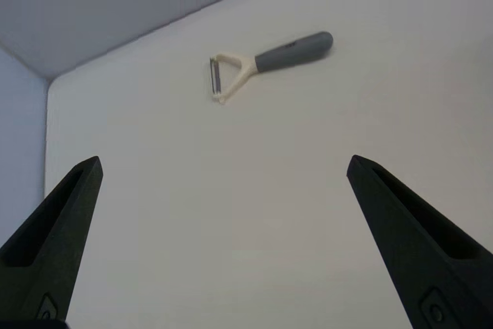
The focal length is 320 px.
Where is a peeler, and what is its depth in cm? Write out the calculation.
Position in the image: (308, 48)
Edge pixels: (211, 83), (320, 31)
Size in the image = √((320 − 211)² + (83 − 31)²) = 121 px
Physical size ≈ 13.5 cm
Distance = focal length × physical size ÷ size in the image = 320 × 13.5 ÷ 121 = 35.7 cm
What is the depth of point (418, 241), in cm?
8.0
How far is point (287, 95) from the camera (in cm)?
35.6
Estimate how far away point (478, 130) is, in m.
0.281
